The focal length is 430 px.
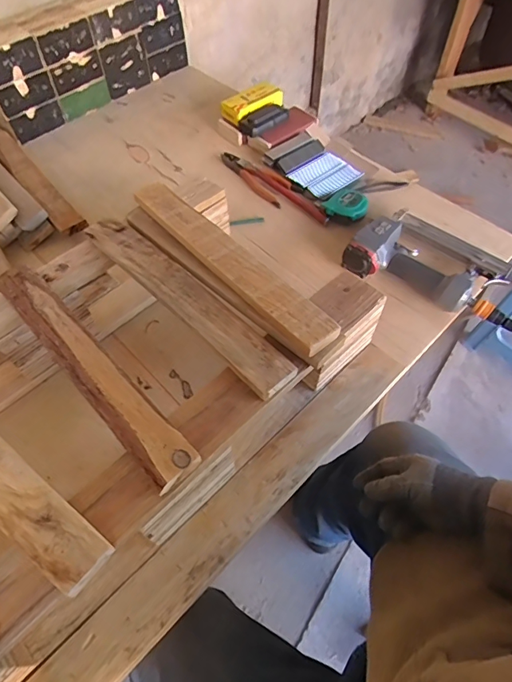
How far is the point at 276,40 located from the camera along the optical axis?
1272 millimetres

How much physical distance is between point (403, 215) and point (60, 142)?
714mm

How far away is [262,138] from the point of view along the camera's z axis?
0.86m

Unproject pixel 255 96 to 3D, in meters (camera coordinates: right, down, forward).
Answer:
(-0.001, -0.503, 0.896)

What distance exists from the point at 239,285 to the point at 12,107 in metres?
0.70

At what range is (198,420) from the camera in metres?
0.46

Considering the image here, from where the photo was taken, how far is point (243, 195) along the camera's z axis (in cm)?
82.4

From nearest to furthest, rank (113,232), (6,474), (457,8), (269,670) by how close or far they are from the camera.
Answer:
(6,474) < (269,670) < (113,232) < (457,8)

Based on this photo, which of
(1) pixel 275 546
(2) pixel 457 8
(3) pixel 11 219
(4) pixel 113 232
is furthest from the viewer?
(2) pixel 457 8

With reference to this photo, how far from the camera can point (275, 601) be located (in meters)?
0.98

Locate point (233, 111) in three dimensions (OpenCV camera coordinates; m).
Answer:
(-0.044, -0.456, 0.864)

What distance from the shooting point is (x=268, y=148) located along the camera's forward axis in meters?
0.86

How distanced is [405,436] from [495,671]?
43.0 cm

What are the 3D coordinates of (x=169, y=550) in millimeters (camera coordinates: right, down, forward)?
(-95, 230, 478)

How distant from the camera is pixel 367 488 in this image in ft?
1.83

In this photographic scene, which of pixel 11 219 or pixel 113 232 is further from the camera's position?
pixel 11 219

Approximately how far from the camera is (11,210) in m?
0.73

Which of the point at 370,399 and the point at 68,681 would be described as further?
the point at 370,399

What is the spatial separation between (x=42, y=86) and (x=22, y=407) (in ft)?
2.17

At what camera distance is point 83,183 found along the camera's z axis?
0.85m

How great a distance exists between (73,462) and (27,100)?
73.8 centimetres

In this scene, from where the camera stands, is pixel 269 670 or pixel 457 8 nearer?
pixel 269 670

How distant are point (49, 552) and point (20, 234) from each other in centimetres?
57.6
